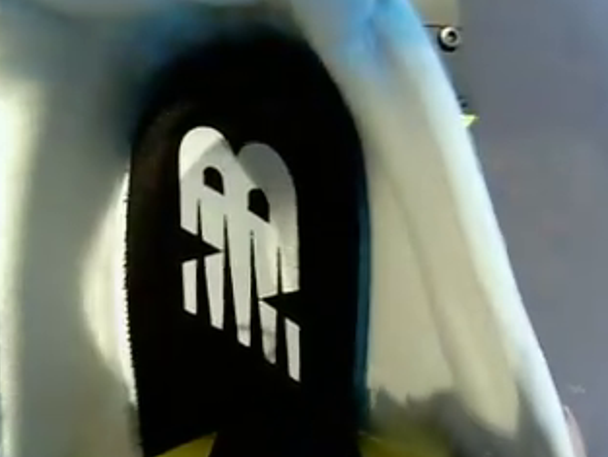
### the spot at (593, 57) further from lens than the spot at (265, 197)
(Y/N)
Y

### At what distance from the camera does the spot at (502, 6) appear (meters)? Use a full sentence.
The camera is separated from the spot at (502, 6) by 0.14 m.

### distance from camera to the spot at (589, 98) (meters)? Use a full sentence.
In this image, the depth of the spot at (589, 98) is roughly 0.14 m.

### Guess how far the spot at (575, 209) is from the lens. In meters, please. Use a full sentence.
In this image, the depth of the spot at (575, 209) is roughly 0.14 m.

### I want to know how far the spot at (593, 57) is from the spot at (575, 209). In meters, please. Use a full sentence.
The direct distance between the spot at (593, 57) and the spot at (575, 209) works out to 0.08 m.

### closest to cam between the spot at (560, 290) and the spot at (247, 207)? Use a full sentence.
In this photo, of the spot at (560, 290) and the spot at (247, 207), the one closer to the camera is the spot at (247, 207).

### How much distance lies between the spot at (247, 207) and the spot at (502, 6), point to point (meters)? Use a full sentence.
The estimated distance from the spot at (502, 6) to the spot at (247, 207) is 0.15 m.

